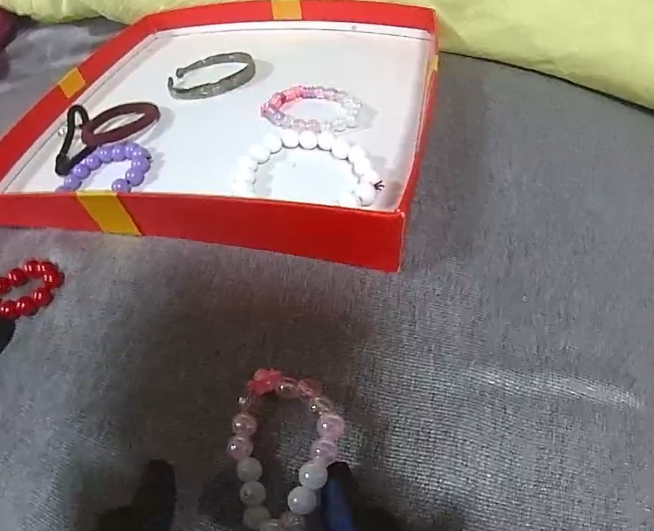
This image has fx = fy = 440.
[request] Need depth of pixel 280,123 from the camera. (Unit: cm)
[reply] Roughly 23.4 cm.
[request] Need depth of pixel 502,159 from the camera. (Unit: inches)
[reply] Roughly 8.9 in.
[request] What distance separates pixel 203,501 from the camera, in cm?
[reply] Roughly 11.6 cm.
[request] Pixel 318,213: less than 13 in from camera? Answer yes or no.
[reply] Yes.
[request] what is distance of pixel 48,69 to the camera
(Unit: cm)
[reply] Roughly 42.7 cm.
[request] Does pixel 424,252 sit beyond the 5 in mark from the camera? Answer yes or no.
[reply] Yes.
